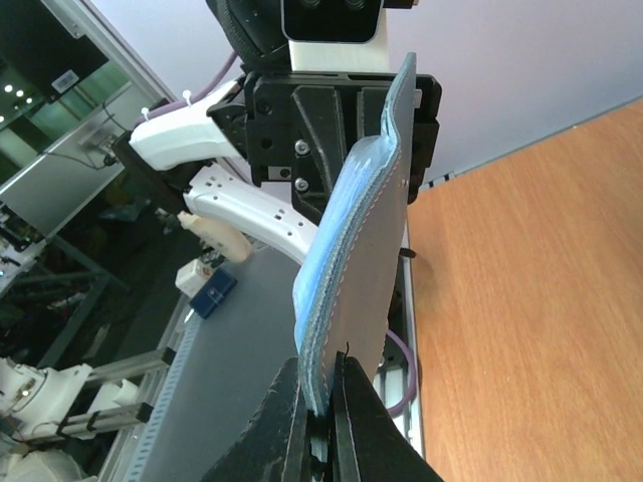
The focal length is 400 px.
### Tell me the distance from the viewpoint to the spot at pixel 451,76. Give it in cm.
63.6

### For the spot at pixel 629,176 and the spot at pixel 275,49, which is farther from the camera?
spot at pixel 629,176

### Given 83cm, is the spot at pixel 563,376 nearer the camera than that? Answer yes or no.
yes

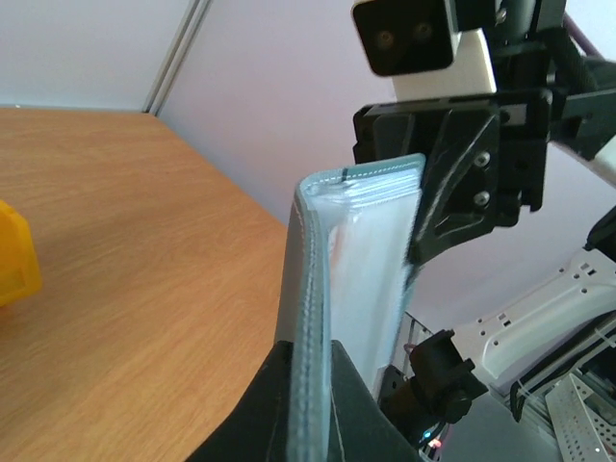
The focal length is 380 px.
### Tell me the distance from the viewpoint to the spot at pixel 46,298. Give it in cm.
37.6

### For the spot at pixel 405,354 and the spot at pixel 240,114, which is farther from the camera?
spot at pixel 240,114

### Given 90cm, is the spot at pixel 461,327 nearer the camera than that? Answer yes or no.
yes

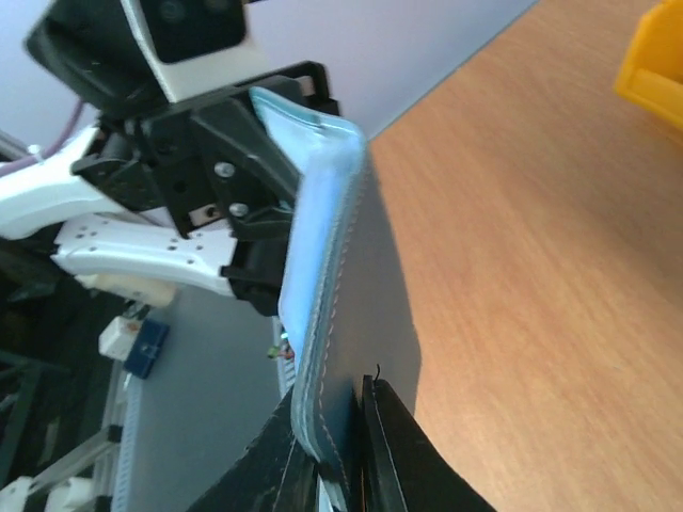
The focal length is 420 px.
### Tell me the distance from the viewpoint to the spot at pixel 616,348. Give it in cm.
32.3

### For the spot at pixel 48,454 and the spot at pixel 618,457, which is farther from the camera?
spot at pixel 48,454

### Given 50cm, is the spot at pixel 469,425 nearer the camera than that? Answer yes or no.
yes

